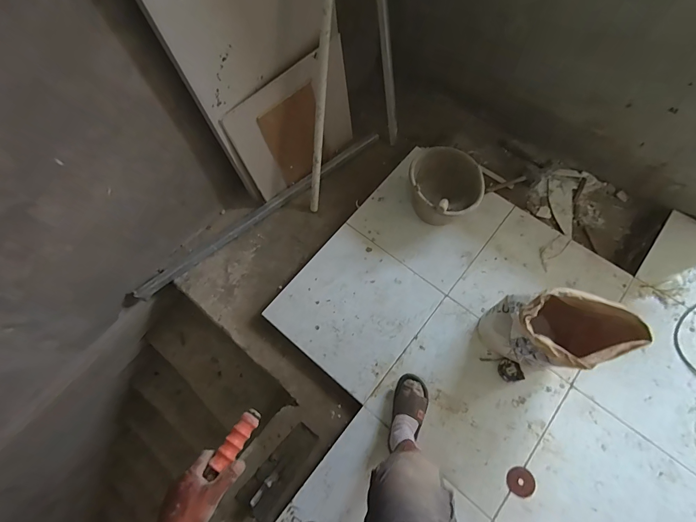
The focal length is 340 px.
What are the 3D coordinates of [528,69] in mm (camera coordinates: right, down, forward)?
(754, -798, 1436)

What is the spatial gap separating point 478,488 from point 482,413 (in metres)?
0.222

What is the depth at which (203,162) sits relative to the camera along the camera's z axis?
1.323m

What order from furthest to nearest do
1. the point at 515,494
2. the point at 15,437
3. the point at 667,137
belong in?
the point at 15,437, the point at 667,137, the point at 515,494

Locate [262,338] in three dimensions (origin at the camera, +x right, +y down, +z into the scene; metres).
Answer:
(-0.328, 0.300, 1.327)

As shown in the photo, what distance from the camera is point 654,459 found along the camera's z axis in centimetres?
109.4

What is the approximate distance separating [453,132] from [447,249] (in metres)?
0.642

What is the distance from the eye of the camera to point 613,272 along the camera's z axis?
4.374 feet

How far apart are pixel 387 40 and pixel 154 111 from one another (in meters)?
0.895

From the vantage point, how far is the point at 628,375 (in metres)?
1.184

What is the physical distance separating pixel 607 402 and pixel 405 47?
5.280ft

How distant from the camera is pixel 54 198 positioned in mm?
1017

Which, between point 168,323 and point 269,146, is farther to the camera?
point 168,323

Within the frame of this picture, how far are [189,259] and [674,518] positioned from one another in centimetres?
189.1

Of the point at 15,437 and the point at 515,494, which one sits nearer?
the point at 515,494

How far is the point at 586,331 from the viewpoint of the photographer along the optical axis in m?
1.017

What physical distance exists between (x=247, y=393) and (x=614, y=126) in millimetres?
1890

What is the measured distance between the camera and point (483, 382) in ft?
3.922

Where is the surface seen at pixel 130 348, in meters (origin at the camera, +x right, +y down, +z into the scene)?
(-1.037, 0.420, 1.645)

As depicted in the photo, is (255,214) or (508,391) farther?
(255,214)

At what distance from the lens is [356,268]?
4.518 feet

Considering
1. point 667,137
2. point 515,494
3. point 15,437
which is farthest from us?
point 15,437

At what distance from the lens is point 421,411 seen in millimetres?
1125
